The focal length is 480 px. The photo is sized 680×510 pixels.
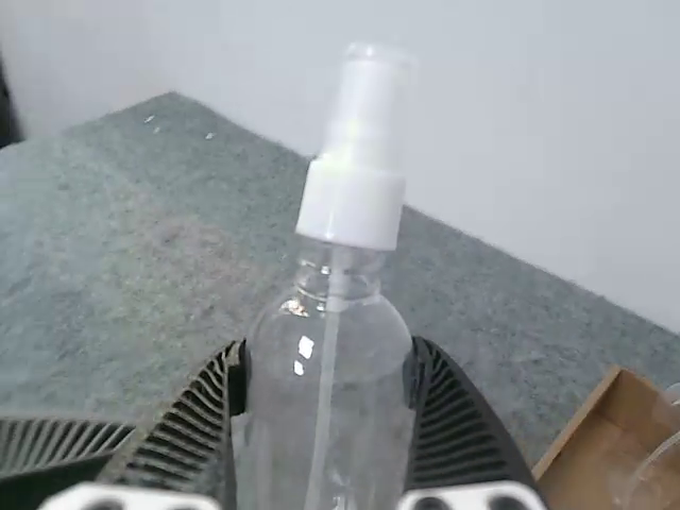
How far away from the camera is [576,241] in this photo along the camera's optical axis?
1.476 ft

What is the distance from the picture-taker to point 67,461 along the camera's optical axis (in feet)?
0.429

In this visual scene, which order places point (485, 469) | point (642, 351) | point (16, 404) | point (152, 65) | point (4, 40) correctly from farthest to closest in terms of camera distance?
point (4, 40), point (152, 65), point (642, 351), point (16, 404), point (485, 469)

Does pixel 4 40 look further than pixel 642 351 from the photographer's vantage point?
Yes

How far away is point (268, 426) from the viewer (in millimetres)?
125

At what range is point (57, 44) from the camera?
877 mm

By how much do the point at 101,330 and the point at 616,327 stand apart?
0.438m

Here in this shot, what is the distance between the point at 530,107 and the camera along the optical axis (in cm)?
41.5

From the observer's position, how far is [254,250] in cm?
46.7

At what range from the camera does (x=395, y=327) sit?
0.123 meters

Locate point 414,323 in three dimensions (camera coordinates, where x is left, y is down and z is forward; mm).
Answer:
(-56, 58, 413)

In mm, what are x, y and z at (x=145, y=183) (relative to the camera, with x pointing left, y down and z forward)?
(230, -82, 541)

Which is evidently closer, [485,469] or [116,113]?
[485,469]

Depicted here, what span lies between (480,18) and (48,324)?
1.413ft

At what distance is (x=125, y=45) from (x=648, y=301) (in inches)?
30.89

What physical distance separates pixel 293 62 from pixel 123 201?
24.6 cm

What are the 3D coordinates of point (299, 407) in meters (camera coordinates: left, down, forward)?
(0.013, 0.038, 0.121)

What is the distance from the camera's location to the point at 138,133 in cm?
62.4

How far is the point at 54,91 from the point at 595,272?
1.050m

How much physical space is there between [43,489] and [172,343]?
254mm

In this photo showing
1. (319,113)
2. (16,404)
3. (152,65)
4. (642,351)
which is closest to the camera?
(16,404)

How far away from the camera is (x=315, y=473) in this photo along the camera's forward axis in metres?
0.131

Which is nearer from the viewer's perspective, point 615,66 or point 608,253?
point 615,66
